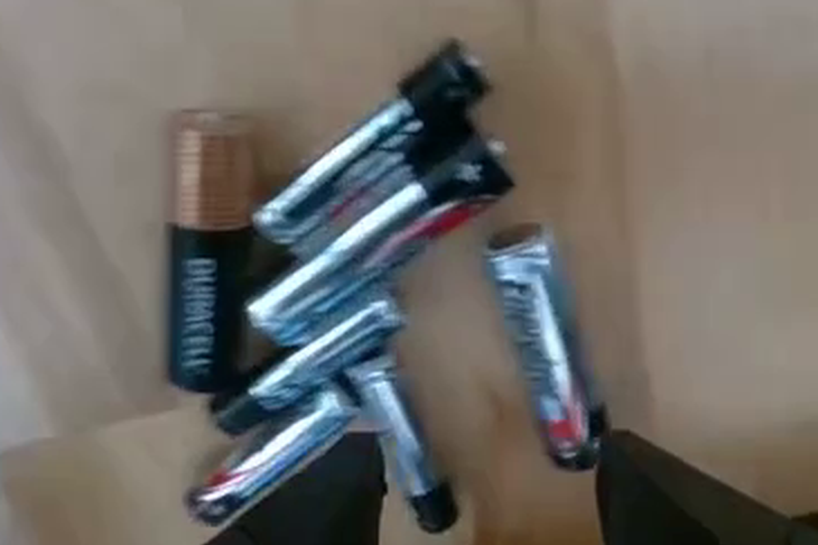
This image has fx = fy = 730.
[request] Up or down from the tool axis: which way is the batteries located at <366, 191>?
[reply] up
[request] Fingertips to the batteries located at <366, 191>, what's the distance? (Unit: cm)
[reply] 4.7
